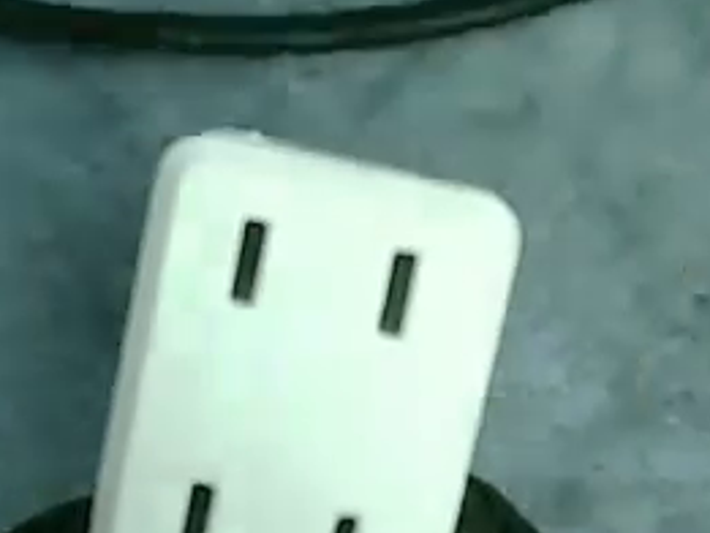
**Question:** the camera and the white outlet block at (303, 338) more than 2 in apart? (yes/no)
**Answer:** yes

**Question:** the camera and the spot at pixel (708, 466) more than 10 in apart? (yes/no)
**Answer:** no

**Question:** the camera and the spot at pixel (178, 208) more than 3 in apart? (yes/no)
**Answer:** yes

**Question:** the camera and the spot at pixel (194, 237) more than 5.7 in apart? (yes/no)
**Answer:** no

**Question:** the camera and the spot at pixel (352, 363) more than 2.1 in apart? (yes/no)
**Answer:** yes

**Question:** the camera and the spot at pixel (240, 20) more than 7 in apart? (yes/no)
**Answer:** no

